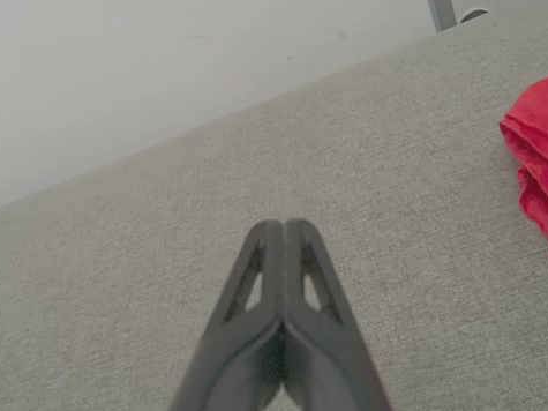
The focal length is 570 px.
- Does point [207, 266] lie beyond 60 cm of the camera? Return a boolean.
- false
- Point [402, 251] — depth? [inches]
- 10.1 in
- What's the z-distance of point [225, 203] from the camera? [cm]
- 34.2 cm
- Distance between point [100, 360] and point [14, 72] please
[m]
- 0.485 m
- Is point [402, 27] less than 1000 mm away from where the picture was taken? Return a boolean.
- true
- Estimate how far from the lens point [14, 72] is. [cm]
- 65.1 cm
